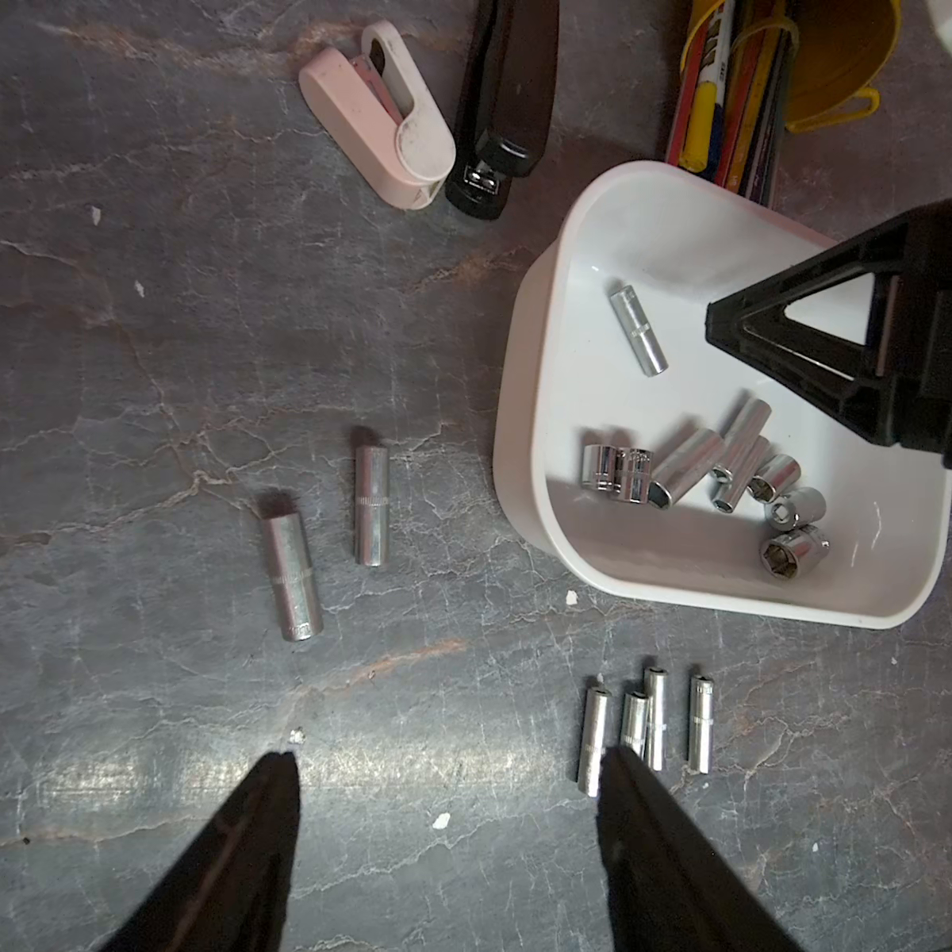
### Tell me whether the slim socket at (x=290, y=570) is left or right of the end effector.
left

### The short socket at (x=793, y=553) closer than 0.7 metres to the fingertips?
Yep

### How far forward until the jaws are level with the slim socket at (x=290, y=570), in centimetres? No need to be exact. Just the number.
11

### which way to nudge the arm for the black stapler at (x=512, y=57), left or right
right

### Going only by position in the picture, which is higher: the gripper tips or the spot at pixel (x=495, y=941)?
The gripper tips

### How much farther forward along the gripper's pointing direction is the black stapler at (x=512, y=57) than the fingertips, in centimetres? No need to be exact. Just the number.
21

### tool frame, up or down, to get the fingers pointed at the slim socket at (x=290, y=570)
down

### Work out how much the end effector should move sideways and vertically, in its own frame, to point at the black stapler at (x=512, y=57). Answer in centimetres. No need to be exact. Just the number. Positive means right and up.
3, 13

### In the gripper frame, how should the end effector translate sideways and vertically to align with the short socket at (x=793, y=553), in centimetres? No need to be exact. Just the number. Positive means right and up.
20, -9

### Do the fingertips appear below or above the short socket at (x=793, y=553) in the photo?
Below

